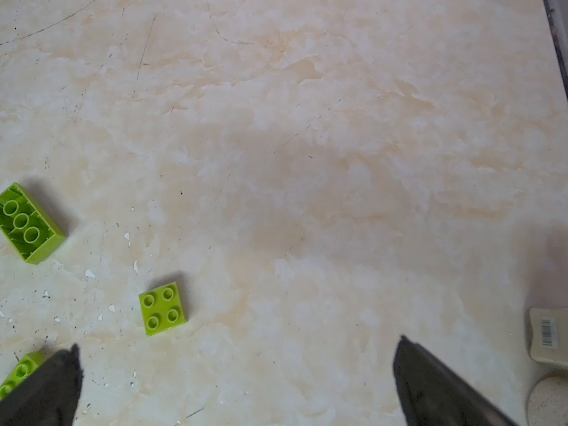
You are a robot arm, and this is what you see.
0.7 inches of clearance, enough for the small lime brick located at <162, 306>?
No.
